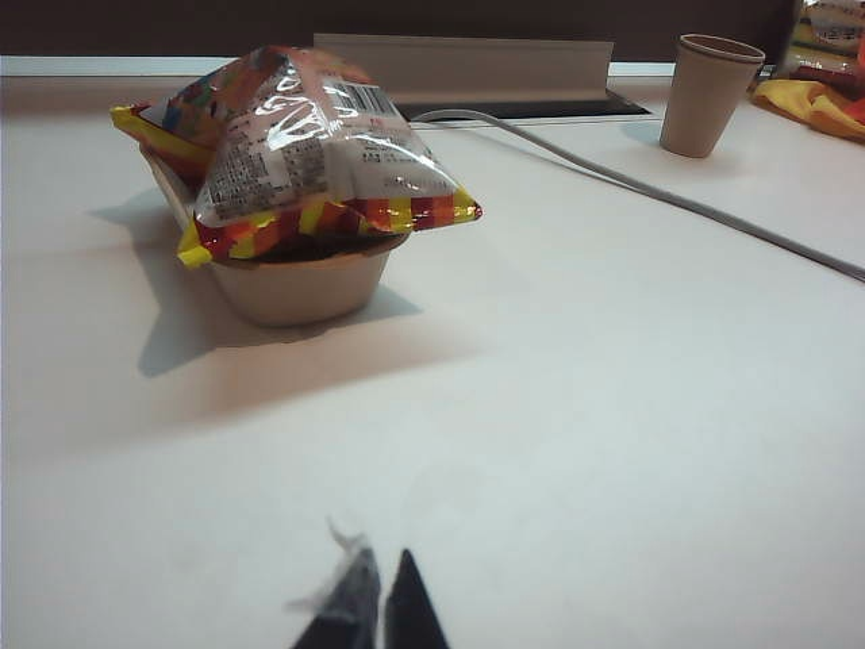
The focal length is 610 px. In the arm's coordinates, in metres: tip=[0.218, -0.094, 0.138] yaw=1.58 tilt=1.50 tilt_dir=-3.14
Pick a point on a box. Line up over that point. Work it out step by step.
Box: at (300, 283)
Spot straight below the gripper: below the picture
Error right in the picture ≈ -0.057 m
Error up in the picture ≈ 0.201 m
Picture right, in the arm's axes = (cos(yaw), sin(yaw)) = (cos(1.58), sin(1.58)) = (-0.009, 1.000)
Picture up, in the arm's axes = (-sin(yaw), cos(yaw)) = (-1.000, -0.009)
Move = error right × picture right + error up × picture up = -0.057 × (-0.009, 1.000) + 0.201 × (-1.000, -0.009) = (-0.200, -0.059) m
Goal = tip + move = (0.218, -0.094) + (-0.200, -0.059) = (0.018, -0.153) m
Length of the move = √((-0.200)² + (-0.059)²) = 0.209 m
Lined up before the move (within 0.02 m)? 0.209 ≥ 0.02, so no
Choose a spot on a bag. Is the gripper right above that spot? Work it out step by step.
Bag: at (300, 150)
Spot straight below the gripper: below the picture
Error right in the picture ≈ -0.056 m
Error up in the picture ≈ 0.212 m
Picture right, in the arm's axes = (cos(yaw), sin(yaw)) = (cos(1.58), sin(1.58)) = (-0.009, 1.000)
Picture up, in the arm's axes = (-sin(yaw), cos(yaw)) = (-1.000, -0.009)
Move = error right × picture right + error up × picture up = -0.056 × (-0.009, 1.000) + 0.212 × (-1.000, -0.009) = (-0.211, -0.058) m
Goal = tip + move = (0.218, -0.094) + (-0.211, -0.058) = (0.007, -0.152) m
Length of the move = √((-0.211)² + (-0.058)²) = 0.219 m
Lined up (within 0.02 m)? 0.219 ≥ 0.02, so no
